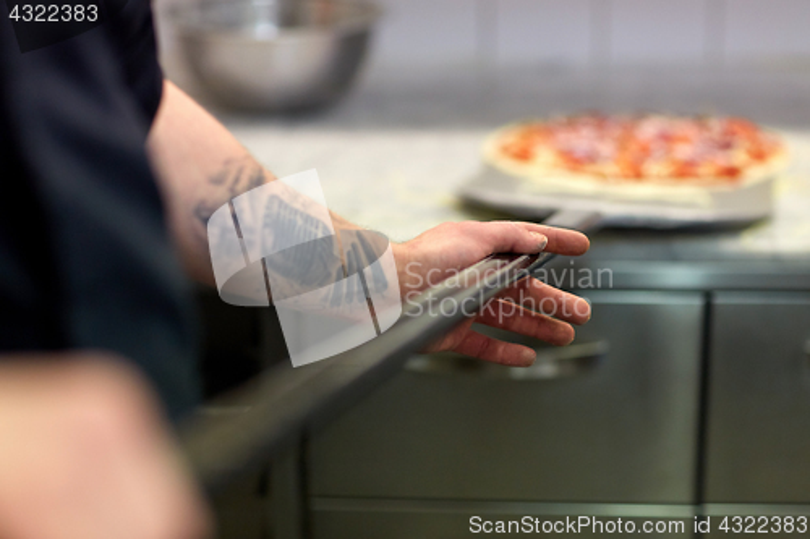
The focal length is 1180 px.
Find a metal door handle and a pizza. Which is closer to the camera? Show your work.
Metal door handle: pixel (535, 373), depth ≈ 105.8 cm
Pizza: pixel (637, 149), depth ≈ 132.9 cm
Comparison: 105.8 < 132.9
Closer to the camera: metal door handle
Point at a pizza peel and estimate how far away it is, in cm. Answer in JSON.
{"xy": [614, 207], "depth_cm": 113.6}
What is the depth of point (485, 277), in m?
0.686
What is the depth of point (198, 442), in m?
0.569
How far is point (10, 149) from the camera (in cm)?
73.6
